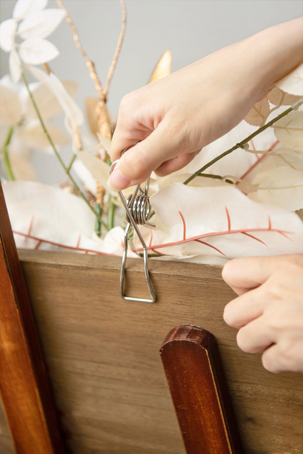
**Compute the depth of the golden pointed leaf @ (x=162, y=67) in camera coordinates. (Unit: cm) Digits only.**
40.5

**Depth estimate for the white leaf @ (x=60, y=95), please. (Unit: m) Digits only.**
0.406

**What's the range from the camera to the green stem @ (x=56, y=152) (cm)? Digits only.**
42.7

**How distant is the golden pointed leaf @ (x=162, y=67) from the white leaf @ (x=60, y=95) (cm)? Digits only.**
8.7

